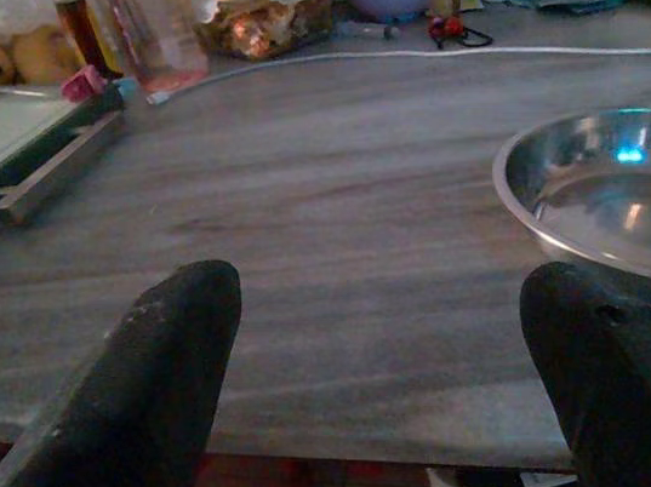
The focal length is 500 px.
### Where along the depth axis is the spot at pixel (295, 104), counting from the camera? In meters, please. Digits only.
0.399

### Which is nearer in depth, the spot at pixel (383, 227) or the spot at pixel (190, 89)?
spot at pixel (383, 227)

### Which is at less depth: the spot at pixel (264, 388) or the spot at pixel (546, 97)?
spot at pixel (264, 388)

### Estimate the extra distance from the camera to the spot at pixel (461, 302) compared with the spot at pixel (621, 405). In meters, please. Digits only.
0.129

### I'm wondering how far the spot at pixel (461, 302) is from the spot at pixel (546, 97). In meters, please. Digits only.
0.217

